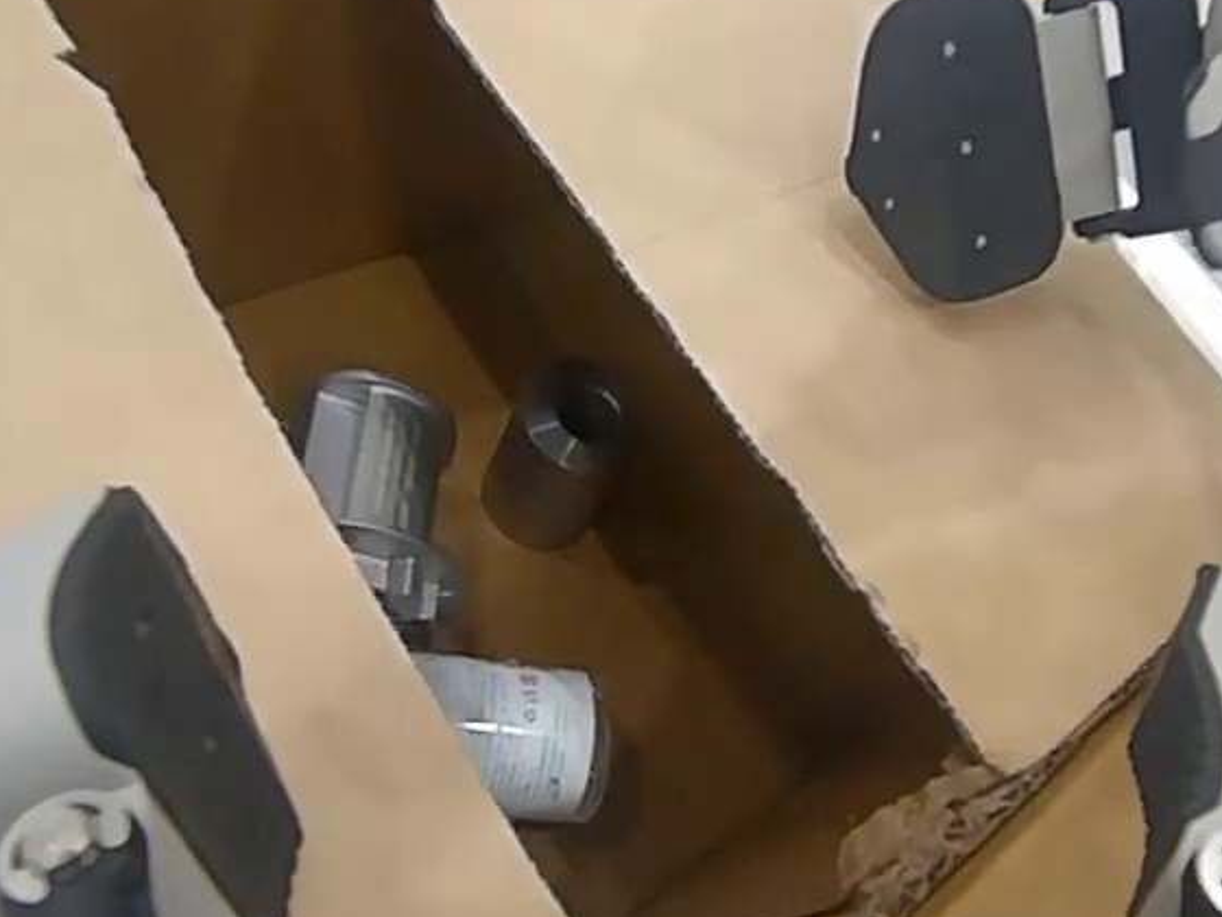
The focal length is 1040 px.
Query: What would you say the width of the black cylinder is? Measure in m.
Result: 0.033 m
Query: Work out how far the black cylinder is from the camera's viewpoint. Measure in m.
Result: 0.286 m
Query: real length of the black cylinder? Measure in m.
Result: 0.059 m
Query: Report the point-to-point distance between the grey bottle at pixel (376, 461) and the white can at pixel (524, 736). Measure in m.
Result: 0.082 m
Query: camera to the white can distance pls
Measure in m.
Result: 0.252 m
